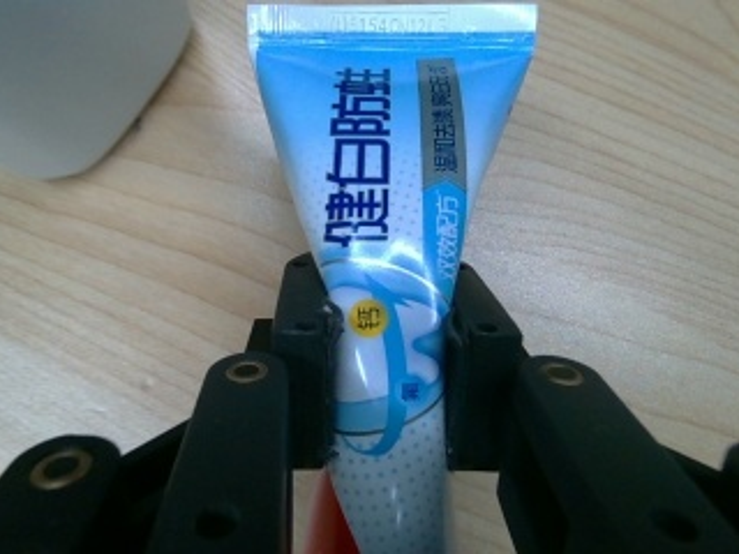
How far is it from the spot at pixel x=449, y=476 over to the spot at pixel x=45, y=70?
(A) 18 centimeters
(B) 11 centimeters
(C) 50 centimeters
(D) 30 centimeters
B
Where along the depth axis is the toothpaste tube located at x=389, y=218, counting from the camera?
(A) 9 centimeters
(B) 6 centimeters
A
Find the distance between the spot at pixel x=215, y=264 and the camera.
(A) 13 centimeters
(B) 26 centimeters
A
What's the range from the camera to the spot at pixel x=486, y=195?
(A) 8 centimeters
(B) 14 centimeters
(C) 4 centimeters
B
How far from the camera would you say the spot at pixel x=285, y=204 is?
(A) 26 centimeters
(B) 19 centimeters
(C) 9 centimeters
(D) 13 centimeters
D
Camera distance of the spot at pixel x=45, y=70?
(A) 9 centimeters
(B) 16 centimeters
A
what depth is the spot at pixel x=474, y=38 at
(A) 18 centimeters
(B) 9 centimeters
B
